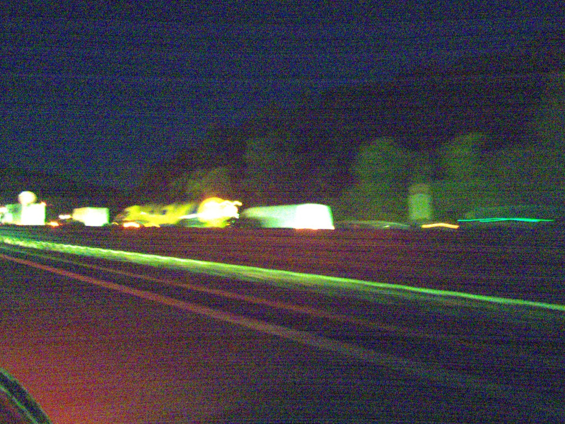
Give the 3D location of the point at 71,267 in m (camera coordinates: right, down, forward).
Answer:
(-6.96, 1.78, 11.85)

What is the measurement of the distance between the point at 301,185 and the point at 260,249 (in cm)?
6485

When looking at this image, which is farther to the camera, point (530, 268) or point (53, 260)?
point (53, 260)

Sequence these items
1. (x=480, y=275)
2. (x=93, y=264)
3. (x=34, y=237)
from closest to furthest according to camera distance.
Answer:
(x=480, y=275)
(x=93, y=264)
(x=34, y=237)

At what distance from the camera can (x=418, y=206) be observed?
27.6 meters

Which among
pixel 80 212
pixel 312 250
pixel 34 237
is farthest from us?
pixel 80 212

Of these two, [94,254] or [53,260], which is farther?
[94,254]

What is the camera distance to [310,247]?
19.9ft

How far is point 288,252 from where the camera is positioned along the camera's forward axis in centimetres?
629

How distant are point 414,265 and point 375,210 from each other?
28.8 m

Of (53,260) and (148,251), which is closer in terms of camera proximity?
(148,251)

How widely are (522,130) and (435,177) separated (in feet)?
131

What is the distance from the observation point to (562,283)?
3.76m

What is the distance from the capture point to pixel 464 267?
441cm

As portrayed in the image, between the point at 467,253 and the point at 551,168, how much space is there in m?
24.3

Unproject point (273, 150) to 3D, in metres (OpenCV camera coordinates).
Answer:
(-1.78, -12.20, 71.62)

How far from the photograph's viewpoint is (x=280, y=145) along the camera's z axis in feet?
256

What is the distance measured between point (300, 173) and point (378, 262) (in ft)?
210

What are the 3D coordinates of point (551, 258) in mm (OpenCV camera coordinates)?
(3013, 510, 3862)

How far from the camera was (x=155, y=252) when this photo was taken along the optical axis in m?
9.54

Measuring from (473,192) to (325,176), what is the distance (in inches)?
1592

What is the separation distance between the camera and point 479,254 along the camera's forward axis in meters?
4.31

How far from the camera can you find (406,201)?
30.7m
